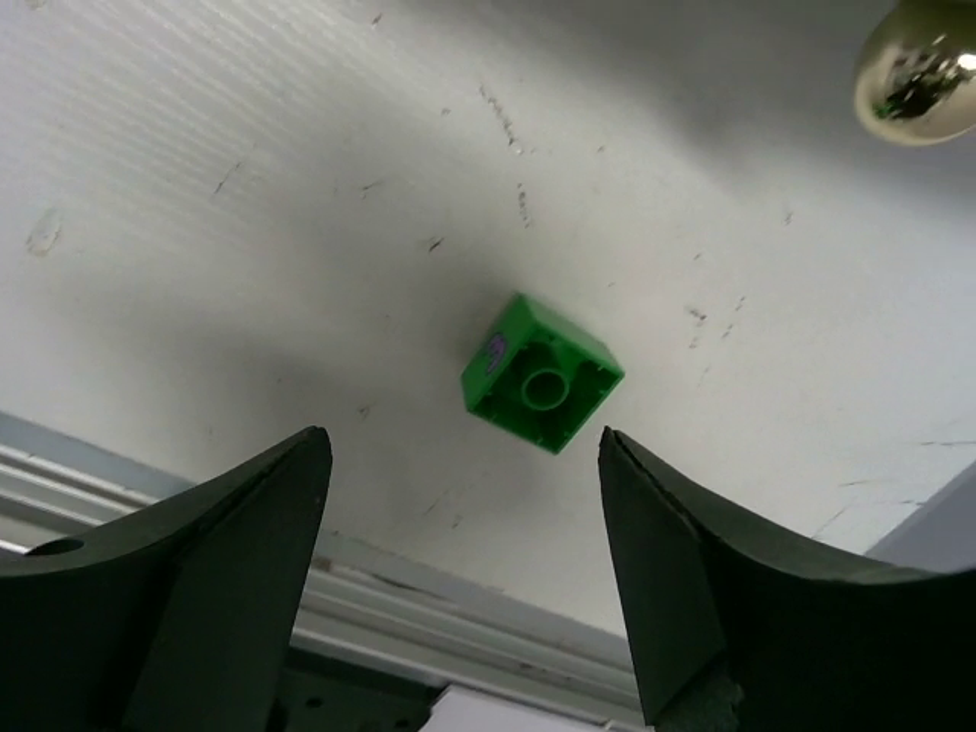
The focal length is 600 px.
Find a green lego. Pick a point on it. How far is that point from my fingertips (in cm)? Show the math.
Where the fingertips would meet: pixel (463, 441), depth: about 14.9 cm
Green lego: pixel (540, 374), depth: about 16.7 cm
Forward = object depth - fingertip depth = 16.7 - 14.9 = 1.8 cm
Right of the fingertips: about 2.1 cm
Down from the fingertips: about -1.7 cm
Distance = sqrt(forward^2 + right^2 + down^2) = sqrt(1.8^2 + 2.1^2 + (-1.7)^2) = 3.2 cm
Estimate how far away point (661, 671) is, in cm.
9.7
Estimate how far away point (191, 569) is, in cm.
8.0
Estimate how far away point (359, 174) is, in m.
0.149
